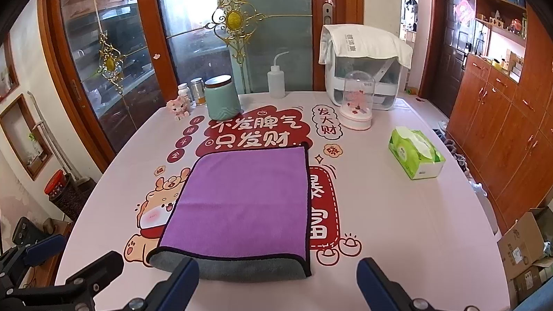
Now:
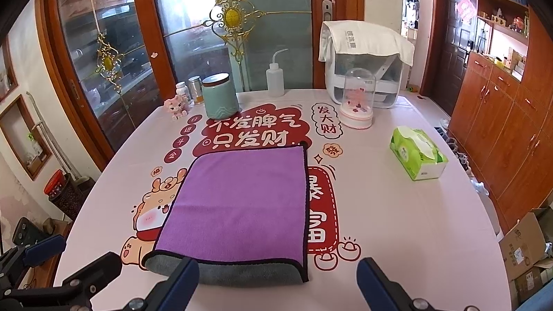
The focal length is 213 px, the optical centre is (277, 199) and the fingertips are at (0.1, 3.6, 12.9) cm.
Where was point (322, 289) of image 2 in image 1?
[325, 284]
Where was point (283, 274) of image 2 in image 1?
[288, 268]
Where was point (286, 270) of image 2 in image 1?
[290, 264]
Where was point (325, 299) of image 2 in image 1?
[328, 293]
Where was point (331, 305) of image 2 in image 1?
[334, 300]
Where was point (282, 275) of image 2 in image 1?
[286, 269]
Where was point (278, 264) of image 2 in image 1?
[281, 259]
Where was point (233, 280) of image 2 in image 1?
[239, 274]
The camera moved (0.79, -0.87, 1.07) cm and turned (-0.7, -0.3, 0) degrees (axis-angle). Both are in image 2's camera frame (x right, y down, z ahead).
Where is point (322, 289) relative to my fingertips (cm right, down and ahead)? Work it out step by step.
In image 1: (325, 284)
Lens distortion: small
Without the rotation = (325, 284) rotated by (0.7, 0.3, 0) degrees = (326, 281)
Disparity in y = 281 − 289 = -8 px, too small to triangulate
Depth by eye ≈ 30.5 cm
Right of the camera ≈ 7.0 cm
Down from the camera ≈ 13.9 cm
From the fingertips = (right, down, depth) − fingertips = (7.0, 13.9, 30.5) − (0.1, 3.6, 12.9) = (6.9, 10.3, 17.6) cm
Between the fingers? no
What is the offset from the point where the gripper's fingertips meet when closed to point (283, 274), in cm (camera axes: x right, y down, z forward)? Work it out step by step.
In image 1: (288, 268)
Lens distortion: small
Without the rotation = (288, 268) rotated by (0.7, 0.3, 0) degrees = (289, 265)
Disparity in y = 265 − 274 = -9 px, too small to triangulate
Depth by eye ≈ 30.5 cm
Right of the camera ≈ 0.9 cm
Down from the camera ≈ 11.2 cm
From the fingertips = (right, down, depth) − fingertips = (0.9, 11.2, 30.5) − (0.1, 3.6, 12.9) = (0.8, 7.6, 17.6) cm
Between the fingers? no
